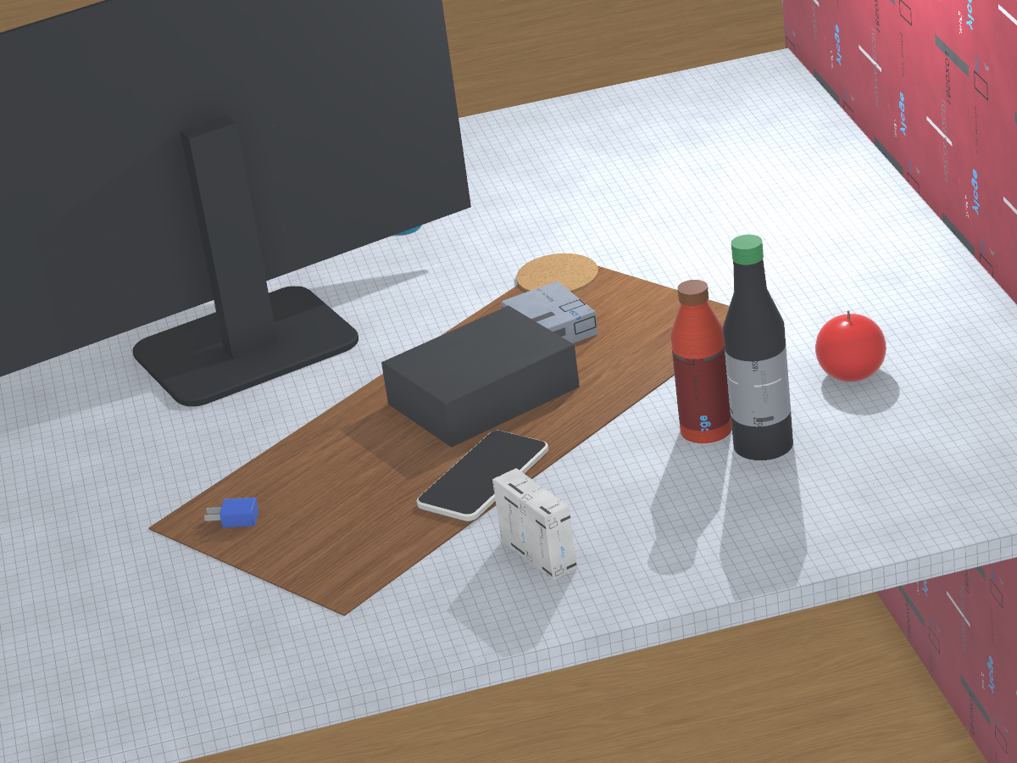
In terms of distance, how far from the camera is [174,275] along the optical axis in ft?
9.423

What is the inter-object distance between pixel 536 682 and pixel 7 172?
1.186m

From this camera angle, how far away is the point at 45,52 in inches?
106.02

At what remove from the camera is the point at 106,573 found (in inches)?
102.50

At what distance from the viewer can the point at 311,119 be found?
2878 mm

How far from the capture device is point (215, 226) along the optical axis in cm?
284.2

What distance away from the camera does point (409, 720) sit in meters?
3.533

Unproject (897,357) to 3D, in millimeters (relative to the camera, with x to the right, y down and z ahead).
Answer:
(407, -25, 2776)

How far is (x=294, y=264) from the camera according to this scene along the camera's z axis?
294.2 centimetres

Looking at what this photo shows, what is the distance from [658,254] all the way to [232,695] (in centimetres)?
86.9

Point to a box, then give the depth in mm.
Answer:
[557,311], 2881 mm

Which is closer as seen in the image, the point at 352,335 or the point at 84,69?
the point at 84,69

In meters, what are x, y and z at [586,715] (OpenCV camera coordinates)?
(0.102, 0.441, 3.496)

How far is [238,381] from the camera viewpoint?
2878 millimetres

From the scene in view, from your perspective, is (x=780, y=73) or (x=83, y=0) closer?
(x=780, y=73)

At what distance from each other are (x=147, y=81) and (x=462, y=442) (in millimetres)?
500

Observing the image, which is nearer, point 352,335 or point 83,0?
point 352,335

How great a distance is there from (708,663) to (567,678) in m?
0.190
